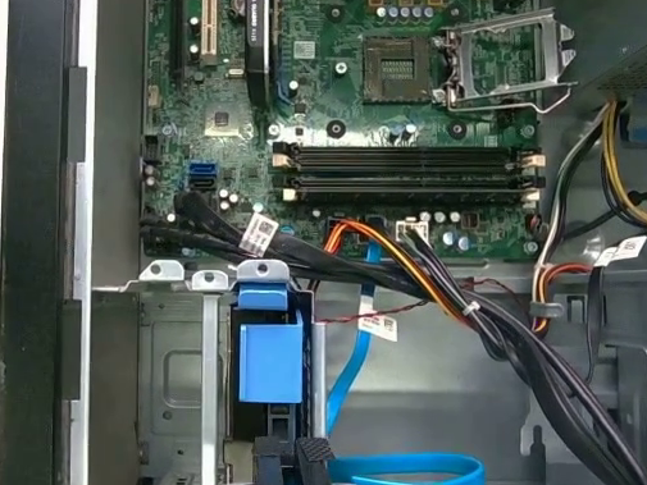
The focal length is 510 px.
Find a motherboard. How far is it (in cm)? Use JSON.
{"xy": [300, 77], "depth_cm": 31.8}
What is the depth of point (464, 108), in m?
0.312
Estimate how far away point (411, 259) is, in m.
0.258
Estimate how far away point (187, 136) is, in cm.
31.7
